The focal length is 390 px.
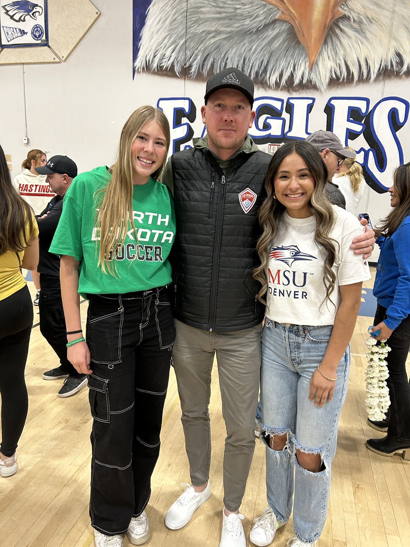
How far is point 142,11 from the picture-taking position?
7.22 m

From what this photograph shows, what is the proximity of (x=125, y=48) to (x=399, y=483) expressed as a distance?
26.1 feet

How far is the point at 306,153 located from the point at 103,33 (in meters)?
7.61

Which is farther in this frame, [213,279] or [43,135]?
[43,135]

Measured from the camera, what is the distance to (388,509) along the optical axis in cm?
199

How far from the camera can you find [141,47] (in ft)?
24.2

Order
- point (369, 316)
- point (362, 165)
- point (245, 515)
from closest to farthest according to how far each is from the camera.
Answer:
point (245, 515), point (369, 316), point (362, 165)

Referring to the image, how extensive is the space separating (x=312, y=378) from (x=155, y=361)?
0.63 metres

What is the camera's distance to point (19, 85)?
809 centimetres

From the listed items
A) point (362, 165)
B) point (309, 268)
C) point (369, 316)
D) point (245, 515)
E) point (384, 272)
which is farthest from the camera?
point (362, 165)

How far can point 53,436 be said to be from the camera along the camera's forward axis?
247 cm

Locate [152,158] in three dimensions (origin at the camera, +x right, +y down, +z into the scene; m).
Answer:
(-0.20, -0.44, 1.50)

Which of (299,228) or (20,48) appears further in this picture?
(20,48)

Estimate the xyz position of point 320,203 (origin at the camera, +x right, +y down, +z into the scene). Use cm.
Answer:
(42, -26, 145)

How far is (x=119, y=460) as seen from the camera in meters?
1.59

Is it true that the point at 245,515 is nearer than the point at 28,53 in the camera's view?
Yes

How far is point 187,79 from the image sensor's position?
290 inches

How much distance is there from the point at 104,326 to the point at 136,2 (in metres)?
7.73

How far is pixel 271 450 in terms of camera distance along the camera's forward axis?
167cm

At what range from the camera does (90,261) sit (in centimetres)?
150

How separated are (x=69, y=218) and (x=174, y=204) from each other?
45 cm

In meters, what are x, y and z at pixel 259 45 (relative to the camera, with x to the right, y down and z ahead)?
(0.97, -4.06, 7.02)

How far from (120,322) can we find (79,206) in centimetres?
46
